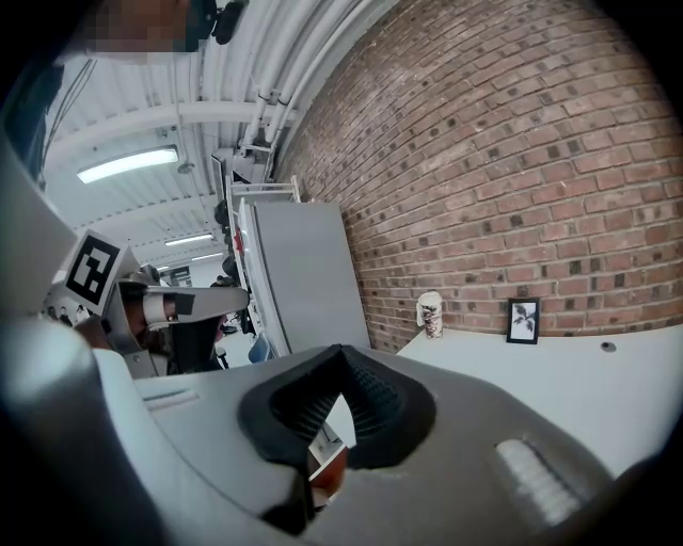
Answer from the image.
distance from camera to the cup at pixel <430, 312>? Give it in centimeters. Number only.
56.1

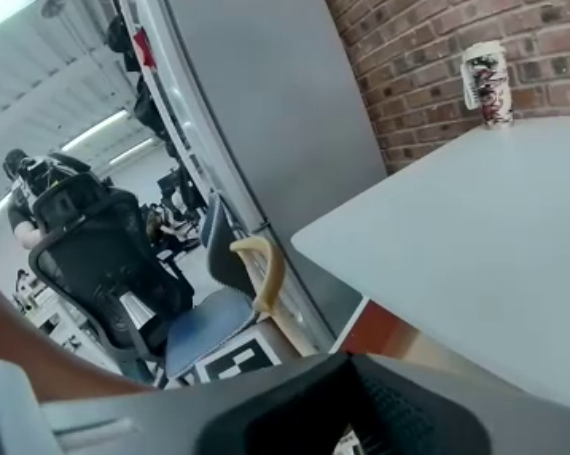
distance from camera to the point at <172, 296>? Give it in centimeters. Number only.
113.0

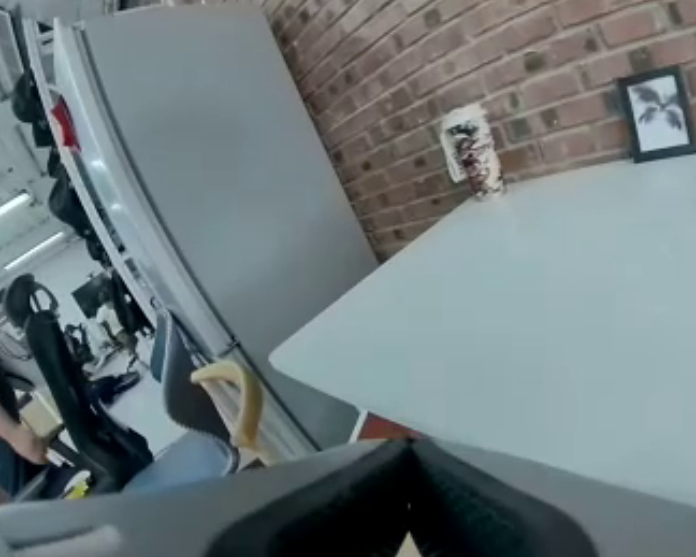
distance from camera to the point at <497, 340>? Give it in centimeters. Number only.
23.7

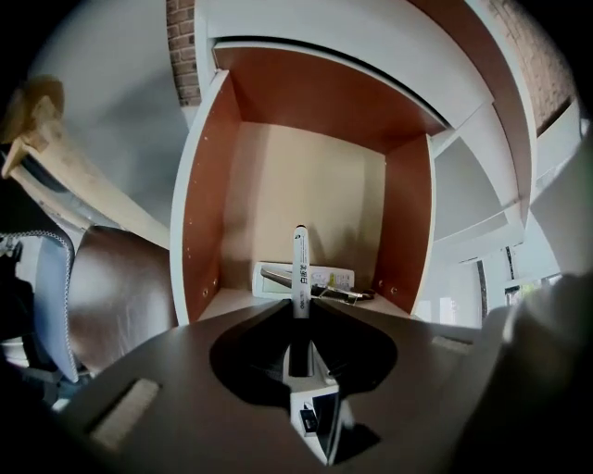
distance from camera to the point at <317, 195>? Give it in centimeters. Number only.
19.9

